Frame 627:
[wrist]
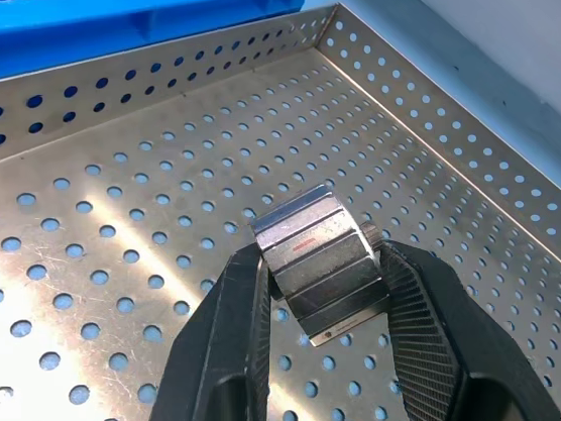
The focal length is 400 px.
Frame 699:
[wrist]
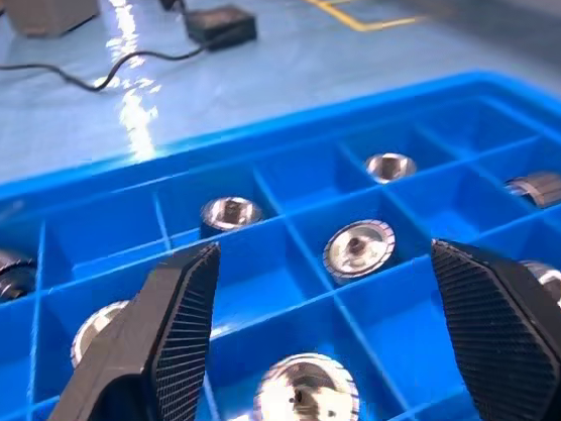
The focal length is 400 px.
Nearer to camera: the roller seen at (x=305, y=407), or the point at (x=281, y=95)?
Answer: the roller seen at (x=305, y=407)
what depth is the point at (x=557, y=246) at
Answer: 0.184 m
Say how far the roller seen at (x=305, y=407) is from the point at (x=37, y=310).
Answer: 0.113 m
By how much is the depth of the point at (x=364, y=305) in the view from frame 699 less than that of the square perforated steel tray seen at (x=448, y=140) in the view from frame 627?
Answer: 0.152 m
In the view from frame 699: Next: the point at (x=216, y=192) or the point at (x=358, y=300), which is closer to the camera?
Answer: the point at (x=358, y=300)
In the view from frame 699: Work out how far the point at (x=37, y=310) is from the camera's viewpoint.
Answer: 0.160 m
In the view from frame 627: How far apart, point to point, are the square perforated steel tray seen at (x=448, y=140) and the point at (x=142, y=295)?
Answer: 0.275 m
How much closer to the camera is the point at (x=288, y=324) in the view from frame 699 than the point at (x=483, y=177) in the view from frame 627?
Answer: 0.165 m
